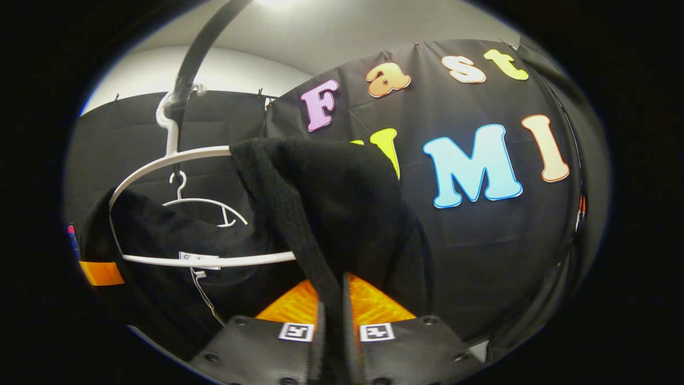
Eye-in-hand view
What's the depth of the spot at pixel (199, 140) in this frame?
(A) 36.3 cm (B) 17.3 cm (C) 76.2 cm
C
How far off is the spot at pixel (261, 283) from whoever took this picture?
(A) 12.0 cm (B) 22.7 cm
A
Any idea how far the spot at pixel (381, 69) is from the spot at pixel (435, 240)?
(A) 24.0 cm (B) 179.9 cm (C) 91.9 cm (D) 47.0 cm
C
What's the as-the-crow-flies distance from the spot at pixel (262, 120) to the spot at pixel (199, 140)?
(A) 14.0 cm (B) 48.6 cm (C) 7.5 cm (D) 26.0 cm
B
